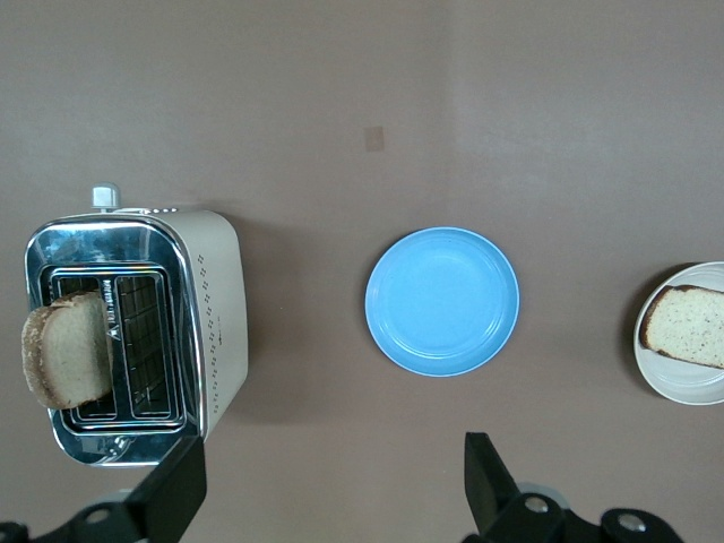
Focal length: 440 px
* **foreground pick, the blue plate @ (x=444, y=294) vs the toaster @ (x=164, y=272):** toaster
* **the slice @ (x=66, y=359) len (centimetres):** 10
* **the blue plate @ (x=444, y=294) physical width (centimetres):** 20
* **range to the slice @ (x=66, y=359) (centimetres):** 38
